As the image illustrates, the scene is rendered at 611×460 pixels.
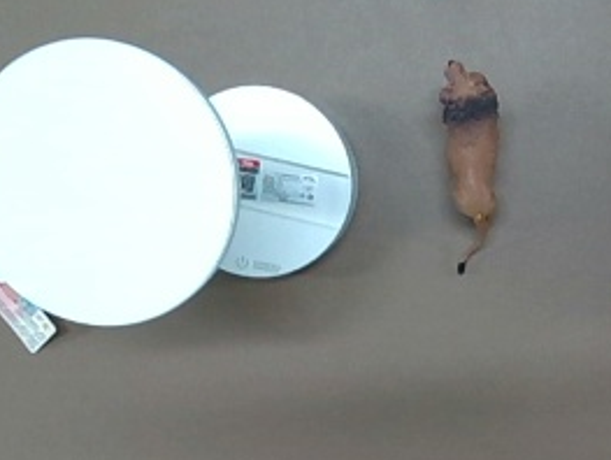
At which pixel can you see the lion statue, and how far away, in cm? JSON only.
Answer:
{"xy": [475, 168], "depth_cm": 54.0}

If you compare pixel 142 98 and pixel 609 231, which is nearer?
pixel 142 98

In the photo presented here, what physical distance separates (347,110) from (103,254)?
24.8cm

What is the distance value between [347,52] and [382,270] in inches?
5.54

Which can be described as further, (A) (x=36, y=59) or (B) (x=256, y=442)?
(B) (x=256, y=442)

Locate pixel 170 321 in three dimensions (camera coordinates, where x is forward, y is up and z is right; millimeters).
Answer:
(618, -63, -89)

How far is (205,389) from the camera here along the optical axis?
2.026ft

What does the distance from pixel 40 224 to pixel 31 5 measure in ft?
0.901

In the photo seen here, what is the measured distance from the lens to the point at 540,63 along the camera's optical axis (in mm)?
570

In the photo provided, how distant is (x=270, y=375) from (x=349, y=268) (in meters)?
0.091

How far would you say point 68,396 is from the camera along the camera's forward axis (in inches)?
24.92

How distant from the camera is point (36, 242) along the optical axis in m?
0.392

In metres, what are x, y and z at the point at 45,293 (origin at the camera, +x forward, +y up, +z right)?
(0.393, -0.028, -0.107)

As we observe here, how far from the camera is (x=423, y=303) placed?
0.591 metres

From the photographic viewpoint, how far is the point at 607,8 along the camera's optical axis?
1.842 feet

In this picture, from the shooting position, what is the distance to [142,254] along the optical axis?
385 mm

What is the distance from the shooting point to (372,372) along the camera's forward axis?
1.964 ft

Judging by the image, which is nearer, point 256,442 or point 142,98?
point 142,98
